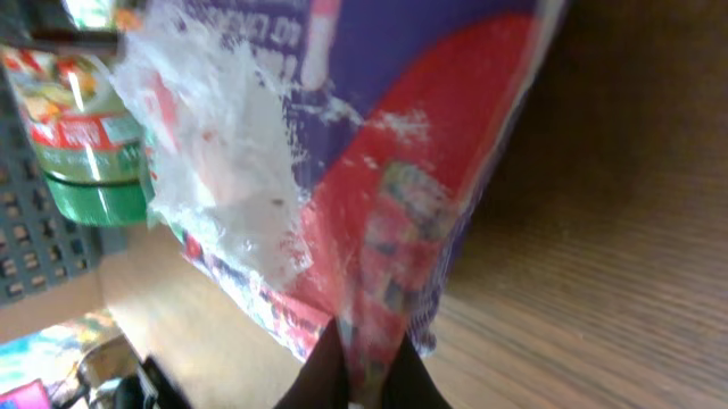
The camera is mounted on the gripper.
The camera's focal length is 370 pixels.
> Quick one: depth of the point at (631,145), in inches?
That's 3.4 in.
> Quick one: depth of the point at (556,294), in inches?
That's 4.2 in.
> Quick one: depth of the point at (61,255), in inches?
That's 18.0 in.
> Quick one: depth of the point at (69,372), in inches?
That's 85.3 in.
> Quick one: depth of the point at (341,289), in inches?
That's 3.1 in.
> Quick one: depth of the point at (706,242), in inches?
That's 3.2 in.
